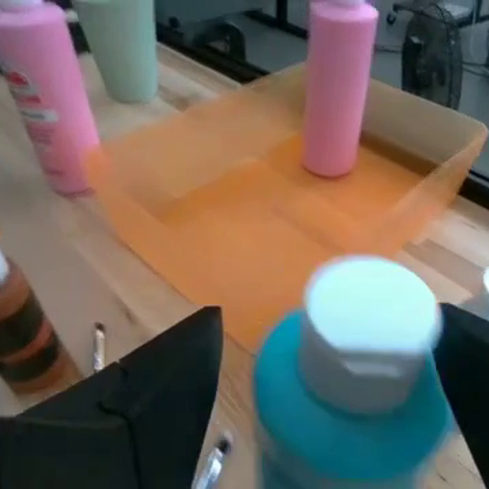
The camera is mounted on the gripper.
For a student exercise: find the displacement, in the gripper frame, from the fingertips to the pink bottle at (26, 22). Roughly is fine.
left 18 cm, up 9 cm, forward 21 cm

how far should the hand go to the side and up or down to be in front of the white cap at (372, 314)
Roughly is fine.
right 1 cm, up 1 cm

Left or right of the gripper: the translucent orange tray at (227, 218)?
left

How would you describe where the teal bottle at (355, 416) is, relative to the fingers, on all three gripper axes? Roughly is fine.
right 0 cm, down 1 cm, back 2 cm

